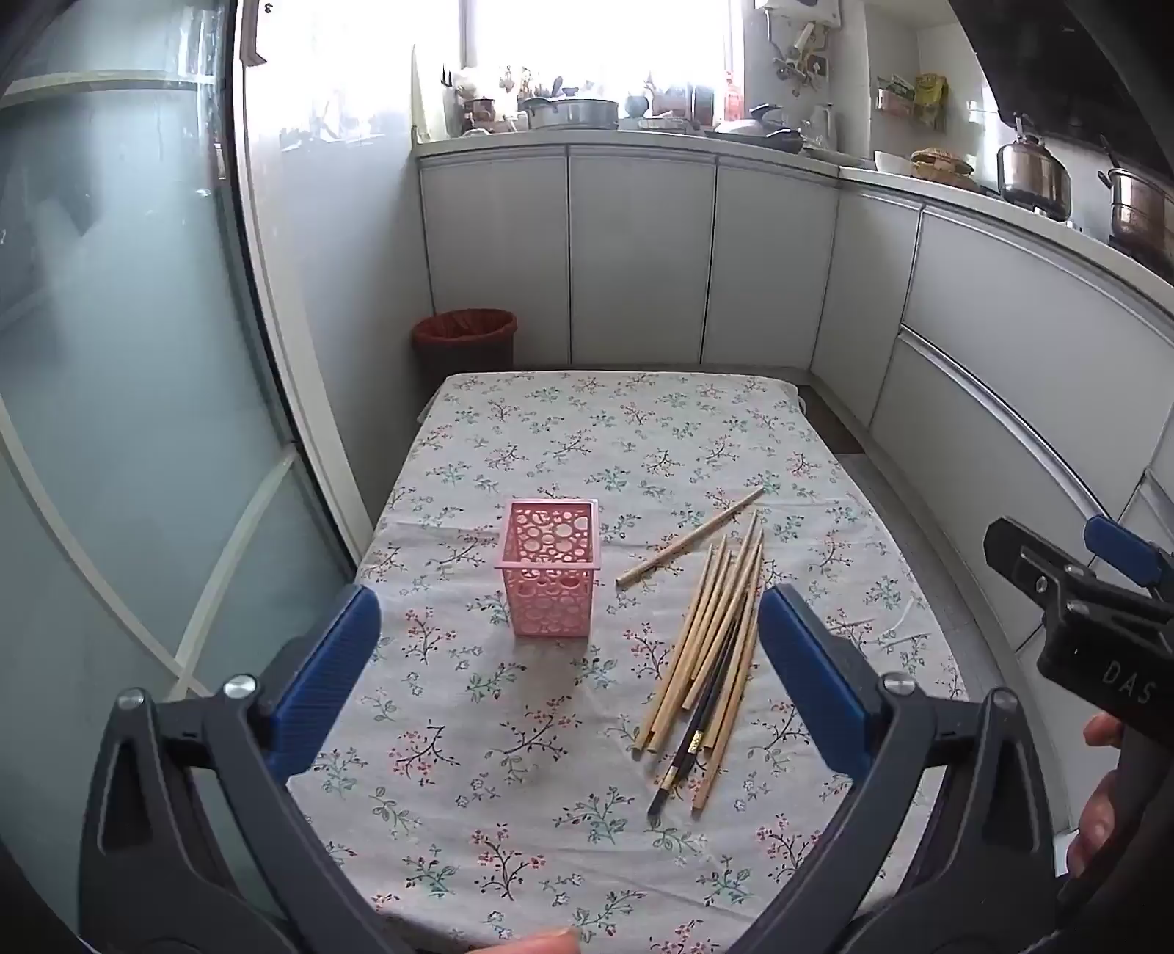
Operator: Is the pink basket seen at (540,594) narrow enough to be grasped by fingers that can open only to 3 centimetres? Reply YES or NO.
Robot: NO
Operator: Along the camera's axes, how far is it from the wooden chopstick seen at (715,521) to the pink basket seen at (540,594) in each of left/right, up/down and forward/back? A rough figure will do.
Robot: left by 19 centimetres, down by 4 centimetres, back by 14 centimetres
